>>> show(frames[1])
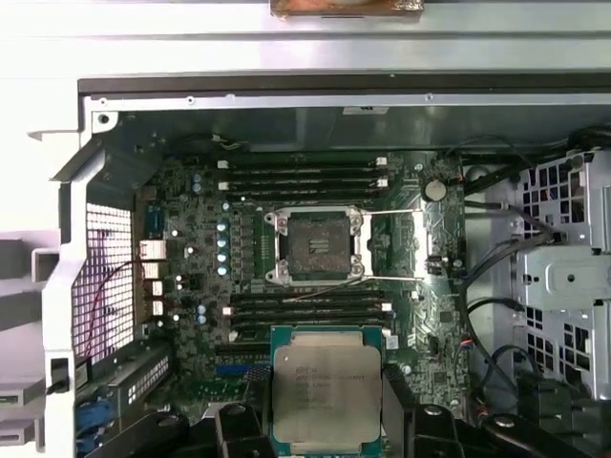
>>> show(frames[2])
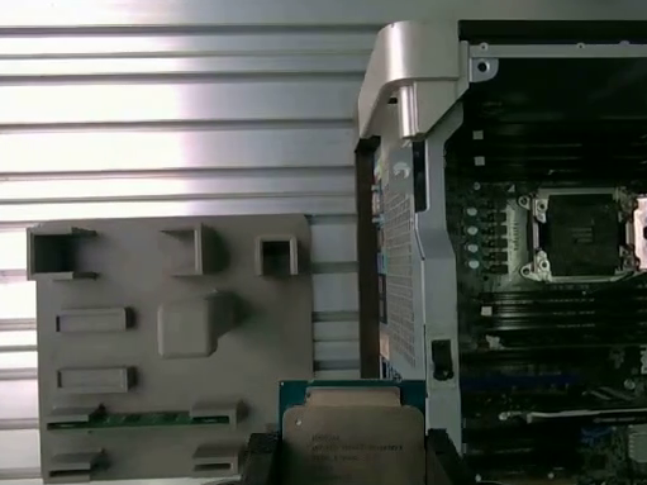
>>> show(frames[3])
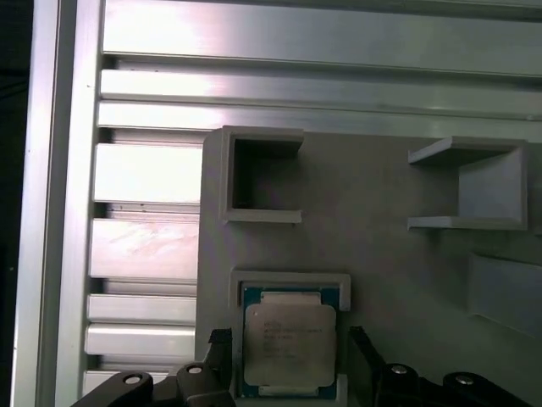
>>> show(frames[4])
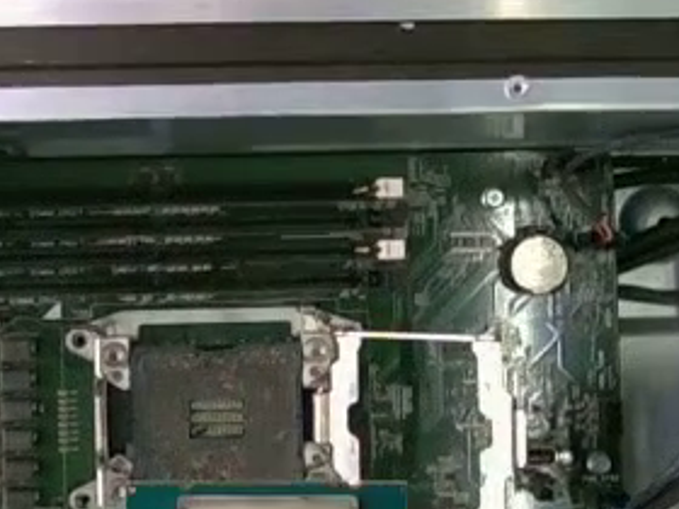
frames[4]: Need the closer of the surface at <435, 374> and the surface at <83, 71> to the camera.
surface at <83, 71>

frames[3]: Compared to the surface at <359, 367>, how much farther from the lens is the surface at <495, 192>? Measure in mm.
23

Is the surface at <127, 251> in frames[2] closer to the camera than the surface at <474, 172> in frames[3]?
no

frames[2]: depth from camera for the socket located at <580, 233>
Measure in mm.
401

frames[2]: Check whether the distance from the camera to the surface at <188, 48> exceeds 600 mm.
no

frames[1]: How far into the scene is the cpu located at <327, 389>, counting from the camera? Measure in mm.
149

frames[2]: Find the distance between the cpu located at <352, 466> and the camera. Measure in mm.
147

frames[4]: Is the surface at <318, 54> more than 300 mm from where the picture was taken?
no

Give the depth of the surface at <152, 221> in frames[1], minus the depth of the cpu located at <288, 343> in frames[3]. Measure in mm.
194

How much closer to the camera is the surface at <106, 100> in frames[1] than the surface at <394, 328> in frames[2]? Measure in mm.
114

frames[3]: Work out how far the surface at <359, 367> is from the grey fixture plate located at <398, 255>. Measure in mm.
69

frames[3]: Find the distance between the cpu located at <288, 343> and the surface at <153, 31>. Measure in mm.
177

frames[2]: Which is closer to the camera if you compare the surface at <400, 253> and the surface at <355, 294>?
surface at <400, 253>

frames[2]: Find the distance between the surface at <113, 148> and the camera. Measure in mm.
412

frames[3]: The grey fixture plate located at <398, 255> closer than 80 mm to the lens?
no

